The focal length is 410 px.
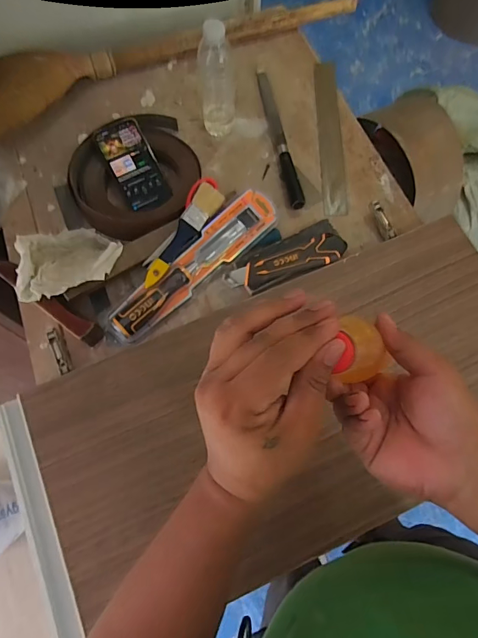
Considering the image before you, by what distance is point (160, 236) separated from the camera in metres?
0.64

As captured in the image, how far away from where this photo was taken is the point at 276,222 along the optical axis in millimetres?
661

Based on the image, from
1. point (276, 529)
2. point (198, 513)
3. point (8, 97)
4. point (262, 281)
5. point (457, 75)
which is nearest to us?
point (198, 513)

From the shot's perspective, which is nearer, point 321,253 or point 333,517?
point 333,517

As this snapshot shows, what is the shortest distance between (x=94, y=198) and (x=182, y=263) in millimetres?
201

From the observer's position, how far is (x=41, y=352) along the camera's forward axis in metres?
0.62

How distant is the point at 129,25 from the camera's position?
2.951 ft

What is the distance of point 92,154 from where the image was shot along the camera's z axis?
694 mm

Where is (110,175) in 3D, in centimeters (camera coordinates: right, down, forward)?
(-21.7, -24.3, 70.0)

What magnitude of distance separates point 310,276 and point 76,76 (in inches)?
22.48

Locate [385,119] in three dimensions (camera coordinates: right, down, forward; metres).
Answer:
(0.334, -0.452, 0.941)

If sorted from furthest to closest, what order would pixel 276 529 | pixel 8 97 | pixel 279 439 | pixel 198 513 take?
pixel 8 97 → pixel 276 529 → pixel 198 513 → pixel 279 439

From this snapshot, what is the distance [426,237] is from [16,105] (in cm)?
71.8

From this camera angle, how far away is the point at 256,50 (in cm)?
83.4

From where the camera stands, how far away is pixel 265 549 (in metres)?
0.51

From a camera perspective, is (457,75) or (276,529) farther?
(457,75)

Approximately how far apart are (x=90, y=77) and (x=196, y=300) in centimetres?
49.2

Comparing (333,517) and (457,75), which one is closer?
(333,517)

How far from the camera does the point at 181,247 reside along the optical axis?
2.066 ft

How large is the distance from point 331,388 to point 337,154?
568 mm

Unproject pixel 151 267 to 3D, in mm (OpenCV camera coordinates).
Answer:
(-129, -77, 613)

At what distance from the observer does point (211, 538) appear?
0.27m

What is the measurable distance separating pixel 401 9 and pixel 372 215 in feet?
6.39
